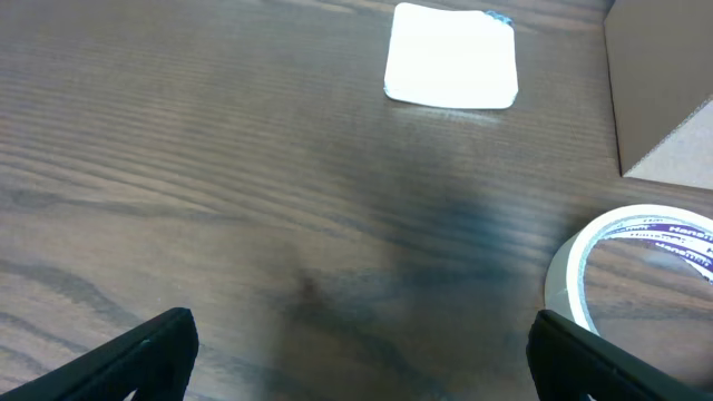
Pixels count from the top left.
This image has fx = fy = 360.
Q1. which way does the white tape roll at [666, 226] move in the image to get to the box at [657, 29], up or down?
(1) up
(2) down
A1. (1) up

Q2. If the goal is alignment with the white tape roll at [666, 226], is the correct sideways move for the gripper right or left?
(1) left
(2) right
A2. (2) right

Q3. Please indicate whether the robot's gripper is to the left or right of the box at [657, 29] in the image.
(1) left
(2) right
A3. (1) left

